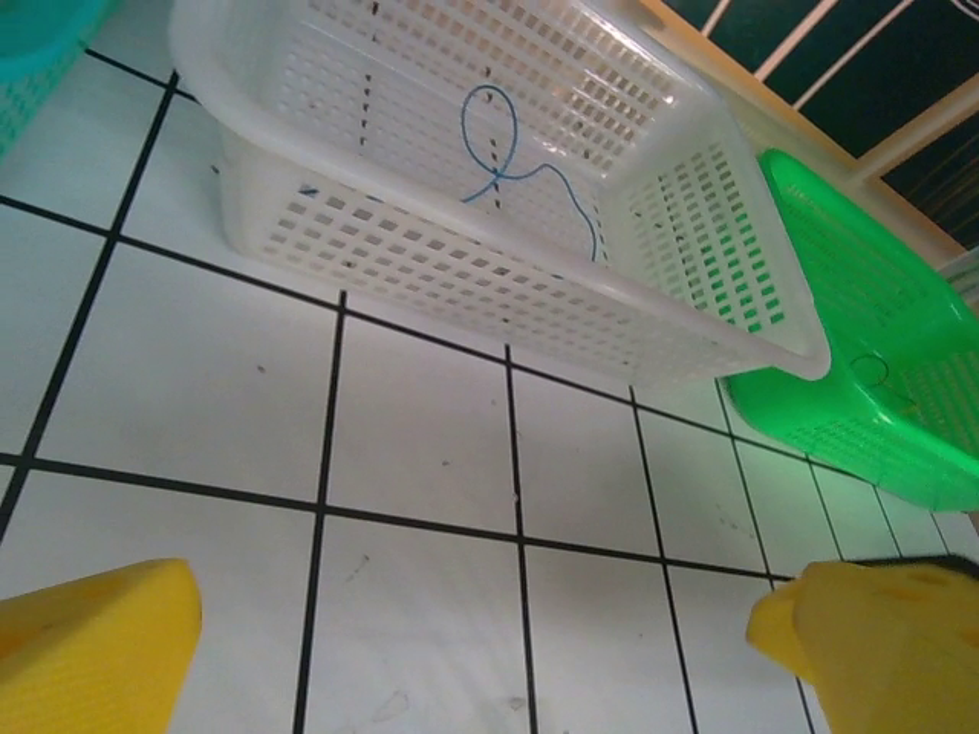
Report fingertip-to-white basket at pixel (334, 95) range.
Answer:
The white basket at pixel (334, 95) is 13.6 inches away.
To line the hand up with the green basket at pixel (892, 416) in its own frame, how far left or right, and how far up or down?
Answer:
The sideways and vertical offset from the gripper's axis to the green basket at pixel (892, 416) is 9.8 inches right and 4.7 inches down.
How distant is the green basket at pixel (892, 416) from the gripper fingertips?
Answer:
Distance is 14.8 inches.
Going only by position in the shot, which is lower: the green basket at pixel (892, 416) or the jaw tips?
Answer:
The jaw tips are lower in the shot.
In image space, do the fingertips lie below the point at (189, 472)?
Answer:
Yes.
